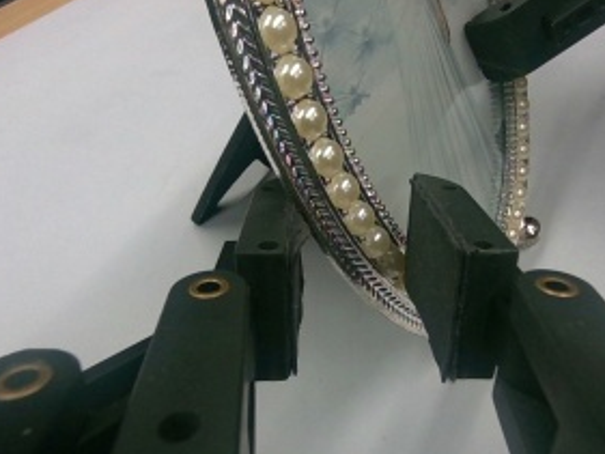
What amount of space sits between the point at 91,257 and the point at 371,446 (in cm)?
13.7

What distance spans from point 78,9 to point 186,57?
125 millimetres

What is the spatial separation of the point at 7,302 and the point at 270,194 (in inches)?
5.75

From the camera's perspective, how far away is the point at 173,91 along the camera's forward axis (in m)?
0.278

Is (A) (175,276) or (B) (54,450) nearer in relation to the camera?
(B) (54,450)

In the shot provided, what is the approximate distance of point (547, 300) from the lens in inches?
2.74

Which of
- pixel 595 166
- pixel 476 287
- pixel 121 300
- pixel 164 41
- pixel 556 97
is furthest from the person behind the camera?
pixel 164 41

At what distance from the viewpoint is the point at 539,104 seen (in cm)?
24.0

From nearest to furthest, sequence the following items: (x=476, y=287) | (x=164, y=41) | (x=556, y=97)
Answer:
1. (x=476, y=287)
2. (x=556, y=97)
3. (x=164, y=41)

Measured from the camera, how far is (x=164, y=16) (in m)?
0.342

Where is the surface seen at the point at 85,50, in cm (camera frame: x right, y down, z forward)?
(-14.4, -11.7, 31.9)

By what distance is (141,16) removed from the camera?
0.345 metres

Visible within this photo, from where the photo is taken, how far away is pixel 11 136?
0.263 metres

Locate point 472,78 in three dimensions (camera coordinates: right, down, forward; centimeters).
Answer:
(5.8, -5.1, 15.7)

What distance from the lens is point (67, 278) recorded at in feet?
0.641

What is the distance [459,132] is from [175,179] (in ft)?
0.455

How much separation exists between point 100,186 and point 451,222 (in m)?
0.193

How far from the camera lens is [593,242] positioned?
0.180m

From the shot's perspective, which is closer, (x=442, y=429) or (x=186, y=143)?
(x=442, y=429)

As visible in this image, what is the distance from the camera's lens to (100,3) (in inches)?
14.45

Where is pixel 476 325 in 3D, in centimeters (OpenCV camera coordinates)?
(3.0, 1.7, 7.8)

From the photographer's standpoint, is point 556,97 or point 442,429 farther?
point 556,97

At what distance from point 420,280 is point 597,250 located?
0.405 feet
